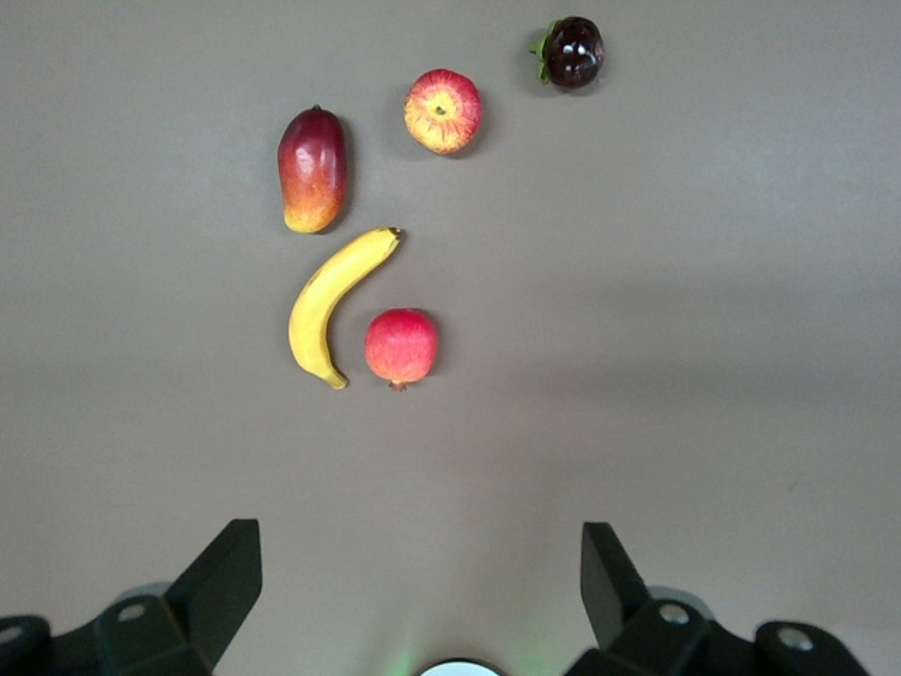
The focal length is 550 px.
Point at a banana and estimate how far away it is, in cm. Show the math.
Location: (316, 300)
Endpoints: (310, 372), (363, 232)
Size in pixels = sqrt((363 - 310)^2 + (372 - 232)^2) = 150 px
Actual size ≈ 16.3 cm
Depth = focal length * actual size / size in pixels = 550 * 16.3 / 150 = 59.8 cm
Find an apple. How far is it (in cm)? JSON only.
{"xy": [442, 113], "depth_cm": 50.5}
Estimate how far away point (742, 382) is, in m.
0.61
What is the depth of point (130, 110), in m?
0.58
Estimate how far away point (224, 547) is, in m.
0.13
